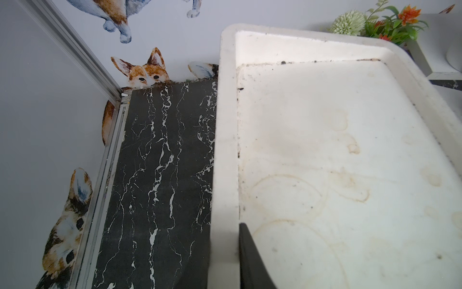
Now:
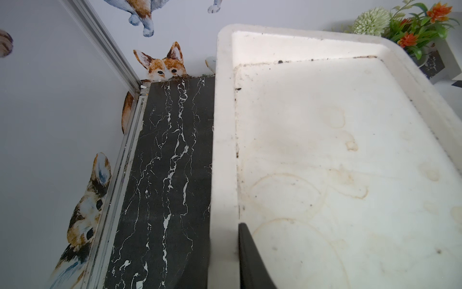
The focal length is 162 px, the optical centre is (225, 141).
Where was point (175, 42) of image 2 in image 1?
[155, 48]
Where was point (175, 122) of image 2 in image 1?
[158, 131]
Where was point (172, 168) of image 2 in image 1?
[157, 180]
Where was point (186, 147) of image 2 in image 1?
[171, 156]
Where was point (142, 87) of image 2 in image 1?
[123, 94]
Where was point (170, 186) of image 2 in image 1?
[155, 199]
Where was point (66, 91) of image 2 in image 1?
[35, 105]
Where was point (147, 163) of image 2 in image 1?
[131, 176]
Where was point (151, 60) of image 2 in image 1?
[130, 67]
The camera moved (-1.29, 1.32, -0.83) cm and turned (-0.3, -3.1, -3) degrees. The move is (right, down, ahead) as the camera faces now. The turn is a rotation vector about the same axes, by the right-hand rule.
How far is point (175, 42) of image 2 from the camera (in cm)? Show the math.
In image 1: (155, 48)
Lens distortion: small, but non-square pixels can throw off triangulation
Estimated depth ≈ 46.2 cm
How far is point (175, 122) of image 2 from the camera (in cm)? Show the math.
In image 1: (158, 131)
Lens distortion: small
Corrected for the turn = (158, 131) rotated by (0.3, 3.1, 3) degrees = (169, 127)
Parallax in x = 169 − 175 = -6 px, too small to triangulate
Estimated depth ≈ 46.2 cm
